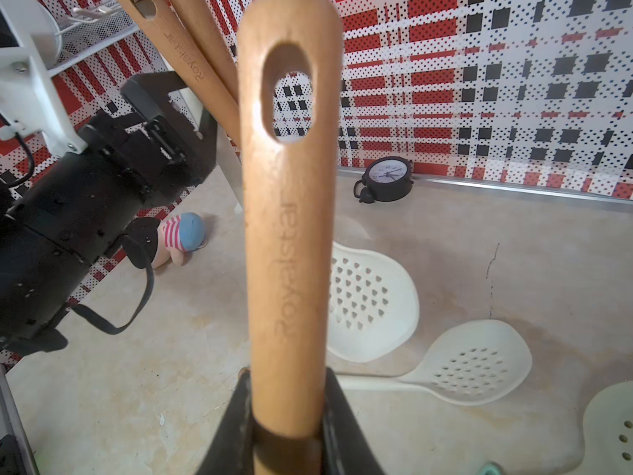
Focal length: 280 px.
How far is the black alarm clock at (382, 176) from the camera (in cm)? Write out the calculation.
Actual span ~ 8.8 cm
Opposite edges: (381, 158), (385, 201)
Span in pixels = sqrt((385 - 381)**2 + (201 - 158)**2) = 43 px
Distance from the camera = focal length * actual span / span in pixels = 280 * 8.8 / 43 = 57.3 cm
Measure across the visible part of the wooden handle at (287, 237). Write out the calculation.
Actual span ~ 1.8 cm
Opposite edges: (245, 237), (331, 237)
Span in pixels = 331 - 245 = 86 px
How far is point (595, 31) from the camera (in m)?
0.345
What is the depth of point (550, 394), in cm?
29.8
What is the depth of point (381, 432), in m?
0.325
